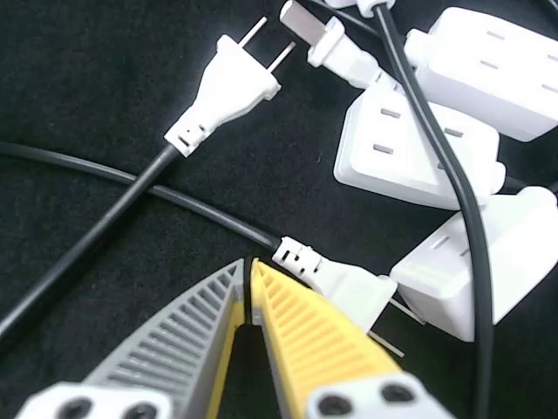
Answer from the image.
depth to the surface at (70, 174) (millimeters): 128
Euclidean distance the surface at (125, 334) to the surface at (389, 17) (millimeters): 131
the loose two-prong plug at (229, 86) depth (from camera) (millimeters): 124
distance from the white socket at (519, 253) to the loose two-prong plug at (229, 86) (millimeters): 100
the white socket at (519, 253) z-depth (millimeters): 117
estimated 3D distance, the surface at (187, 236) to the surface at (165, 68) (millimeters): 56
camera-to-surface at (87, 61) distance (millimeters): 130
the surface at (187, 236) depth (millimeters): 131
